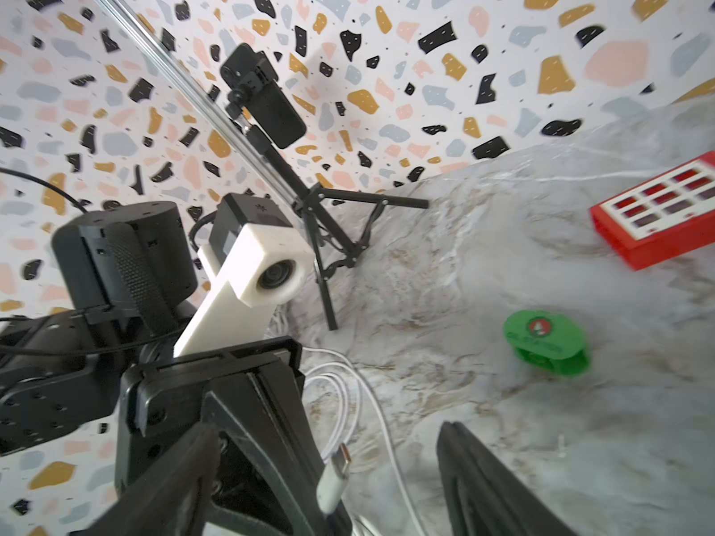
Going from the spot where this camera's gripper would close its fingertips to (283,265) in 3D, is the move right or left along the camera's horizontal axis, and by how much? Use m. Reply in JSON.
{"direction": "left", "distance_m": 0.026}

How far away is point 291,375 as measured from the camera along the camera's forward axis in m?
0.16

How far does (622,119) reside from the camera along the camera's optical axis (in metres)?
0.42

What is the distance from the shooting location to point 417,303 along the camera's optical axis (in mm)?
439

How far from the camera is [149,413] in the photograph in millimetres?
119

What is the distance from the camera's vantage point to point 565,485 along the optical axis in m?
0.24

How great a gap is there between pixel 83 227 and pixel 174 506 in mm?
163

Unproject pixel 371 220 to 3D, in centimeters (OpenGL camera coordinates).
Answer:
(2.2, 8.1, -55.2)

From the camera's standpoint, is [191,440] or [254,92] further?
[254,92]

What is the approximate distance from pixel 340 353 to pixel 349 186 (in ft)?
1.40

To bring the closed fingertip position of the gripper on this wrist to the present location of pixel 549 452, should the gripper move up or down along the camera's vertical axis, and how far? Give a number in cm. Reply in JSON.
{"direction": "down", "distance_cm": 8.9}

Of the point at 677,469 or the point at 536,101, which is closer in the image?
the point at 677,469

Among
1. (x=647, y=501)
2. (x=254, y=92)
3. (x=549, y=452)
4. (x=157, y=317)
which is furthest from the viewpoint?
(x=254, y=92)

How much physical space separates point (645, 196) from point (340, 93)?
0.47 m

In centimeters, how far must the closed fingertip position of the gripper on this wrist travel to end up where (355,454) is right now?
30.4

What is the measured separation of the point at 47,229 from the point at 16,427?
1.800ft

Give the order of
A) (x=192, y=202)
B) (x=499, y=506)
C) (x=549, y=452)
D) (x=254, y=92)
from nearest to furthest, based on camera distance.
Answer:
1. (x=499, y=506)
2. (x=549, y=452)
3. (x=254, y=92)
4. (x=192, y=202)

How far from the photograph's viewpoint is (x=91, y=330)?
0.571 feet

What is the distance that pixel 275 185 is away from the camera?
2.723ft

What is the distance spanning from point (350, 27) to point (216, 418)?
21.64 inches

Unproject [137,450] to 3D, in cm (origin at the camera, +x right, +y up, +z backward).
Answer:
(-10.1, -7.8, -12.9)

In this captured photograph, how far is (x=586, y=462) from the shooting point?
0.24m

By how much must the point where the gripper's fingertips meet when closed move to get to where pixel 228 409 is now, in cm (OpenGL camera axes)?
(-4.8, -0.8, -3.2)

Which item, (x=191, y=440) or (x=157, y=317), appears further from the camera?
(x=157, y=317)

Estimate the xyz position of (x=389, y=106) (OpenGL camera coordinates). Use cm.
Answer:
(5.6, 27.7, -55.9)

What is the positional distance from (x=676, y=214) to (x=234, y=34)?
690 millimetres

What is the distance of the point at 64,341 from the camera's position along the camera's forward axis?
0.18m
